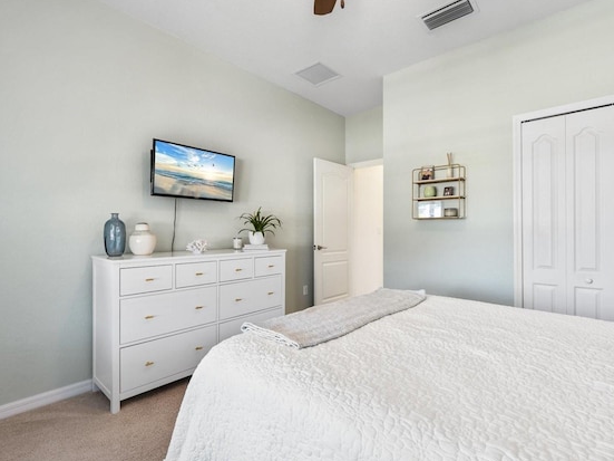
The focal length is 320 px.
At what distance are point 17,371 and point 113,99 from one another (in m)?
1.93

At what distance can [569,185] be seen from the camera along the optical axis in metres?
2.31

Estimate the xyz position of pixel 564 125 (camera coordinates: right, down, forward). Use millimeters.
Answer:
(1949, -792, 2336)

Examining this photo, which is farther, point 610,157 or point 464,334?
point 610,157

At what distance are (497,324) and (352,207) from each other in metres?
3.05

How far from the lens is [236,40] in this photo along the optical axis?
2829 millimetres

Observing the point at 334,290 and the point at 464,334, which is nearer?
the point at 464,334

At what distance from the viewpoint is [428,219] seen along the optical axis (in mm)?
3017

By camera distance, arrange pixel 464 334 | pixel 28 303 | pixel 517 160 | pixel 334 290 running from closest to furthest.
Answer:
pixel 464 334 → pixel 28 303 → pixel 517 160 → pixel 334 290

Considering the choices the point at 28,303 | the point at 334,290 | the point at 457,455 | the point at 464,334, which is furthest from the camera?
the point at 334,290

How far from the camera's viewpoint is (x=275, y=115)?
144 inches

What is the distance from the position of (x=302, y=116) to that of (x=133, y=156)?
2.08 meters

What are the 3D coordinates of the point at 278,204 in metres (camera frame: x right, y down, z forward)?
(-0.33, -0.29, 3.69)

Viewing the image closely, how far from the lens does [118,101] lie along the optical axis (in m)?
2.49

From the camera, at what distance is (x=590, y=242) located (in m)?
2.22

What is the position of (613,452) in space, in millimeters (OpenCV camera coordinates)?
(629, 455, 627)

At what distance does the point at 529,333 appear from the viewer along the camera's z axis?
4.47 ft

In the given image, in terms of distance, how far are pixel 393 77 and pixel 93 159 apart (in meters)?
2.84

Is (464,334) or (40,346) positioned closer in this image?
(464,334)

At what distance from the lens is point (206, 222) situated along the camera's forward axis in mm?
3042

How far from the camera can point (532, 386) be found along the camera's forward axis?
0.91m

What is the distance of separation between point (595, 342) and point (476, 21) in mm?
2485

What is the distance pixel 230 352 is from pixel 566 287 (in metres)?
2.52
